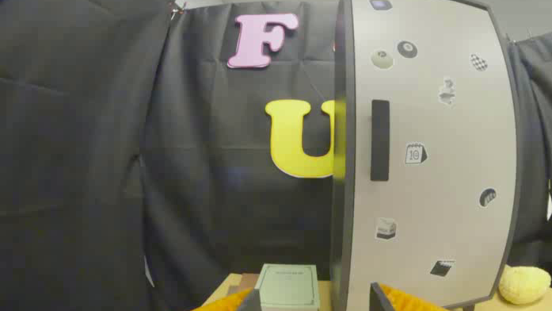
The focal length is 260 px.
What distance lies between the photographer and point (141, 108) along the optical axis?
0.929m

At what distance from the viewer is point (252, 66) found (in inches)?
39.13

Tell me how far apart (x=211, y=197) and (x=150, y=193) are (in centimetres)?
26.6

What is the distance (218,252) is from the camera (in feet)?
3.047

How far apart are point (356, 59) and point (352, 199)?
29.6cm

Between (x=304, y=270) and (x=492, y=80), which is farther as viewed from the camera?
(x=304, y=270)

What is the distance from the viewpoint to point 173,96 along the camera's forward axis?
0.977m

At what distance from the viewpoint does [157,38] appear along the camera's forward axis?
97.5 centimetres

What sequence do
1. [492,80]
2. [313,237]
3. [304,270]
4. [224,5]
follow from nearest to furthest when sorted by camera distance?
1. [492,80]
2. [304,270]
3. [313,237]
4. [224,5]

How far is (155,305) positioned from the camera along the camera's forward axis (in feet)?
2.783

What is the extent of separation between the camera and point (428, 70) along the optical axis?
1.314 feet

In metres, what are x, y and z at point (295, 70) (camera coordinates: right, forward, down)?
(0.072, 0.976, -0.395)

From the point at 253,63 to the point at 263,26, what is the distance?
23.2 cm

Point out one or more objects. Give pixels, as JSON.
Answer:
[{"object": "yellow sponge-like ball", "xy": [524, 284]}]

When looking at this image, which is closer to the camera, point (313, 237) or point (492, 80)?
point (492, 80)

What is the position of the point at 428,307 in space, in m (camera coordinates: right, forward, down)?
(0.073, 0.087, 0.087)

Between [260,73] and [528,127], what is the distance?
4.191ft

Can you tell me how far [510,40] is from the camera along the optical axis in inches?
33.29
